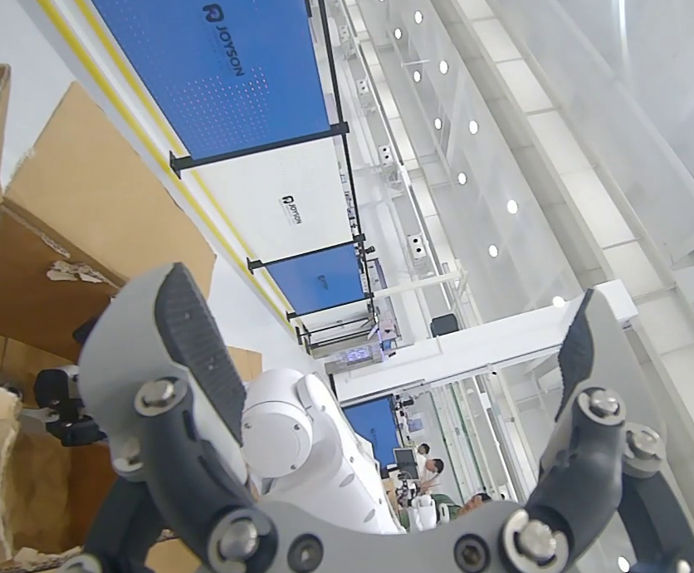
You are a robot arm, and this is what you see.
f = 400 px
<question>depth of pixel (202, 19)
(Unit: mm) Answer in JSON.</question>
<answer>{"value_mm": 1866}</answer>
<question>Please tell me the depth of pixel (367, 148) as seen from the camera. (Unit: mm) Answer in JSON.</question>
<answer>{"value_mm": 7289}</answer>
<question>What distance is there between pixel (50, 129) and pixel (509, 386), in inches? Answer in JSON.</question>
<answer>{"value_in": 292.4}</answer>
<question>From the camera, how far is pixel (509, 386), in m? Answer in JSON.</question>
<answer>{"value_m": 6.797}</answer>
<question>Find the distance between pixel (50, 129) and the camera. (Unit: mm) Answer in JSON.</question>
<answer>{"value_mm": 320}</answer>
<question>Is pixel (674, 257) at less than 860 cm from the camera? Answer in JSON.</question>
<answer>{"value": true}</answer>
